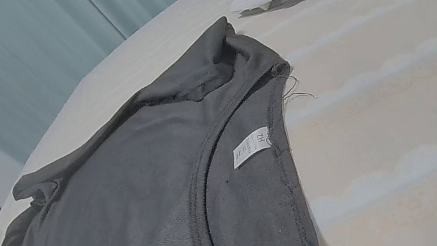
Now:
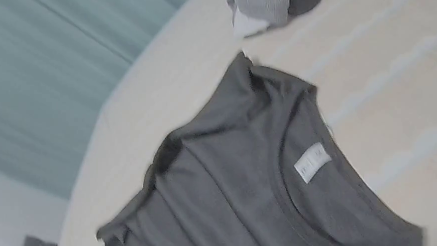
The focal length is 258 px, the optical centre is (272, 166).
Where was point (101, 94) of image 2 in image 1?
[86, 66]
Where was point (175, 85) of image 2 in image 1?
[155, 57]
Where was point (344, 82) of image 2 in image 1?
[350, 58]
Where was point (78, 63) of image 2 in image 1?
[71, 28]
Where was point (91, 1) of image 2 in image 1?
out of view
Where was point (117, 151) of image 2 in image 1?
[78, 118]
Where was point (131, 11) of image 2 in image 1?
out of view
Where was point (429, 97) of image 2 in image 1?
out of view
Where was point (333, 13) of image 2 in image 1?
out of view
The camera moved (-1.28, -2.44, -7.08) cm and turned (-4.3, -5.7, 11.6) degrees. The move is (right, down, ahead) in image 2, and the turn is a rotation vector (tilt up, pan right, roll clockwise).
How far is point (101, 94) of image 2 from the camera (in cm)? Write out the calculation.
Same point in image 1: (86, 66)
Lens distortion: too large to triangulate
Depth ≈ 152.0 cm
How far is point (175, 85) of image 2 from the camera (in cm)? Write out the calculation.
Same point in image 1: (155, 57)
Lens distortion: too large to triangulate
Depth ≈ 55.4 cm
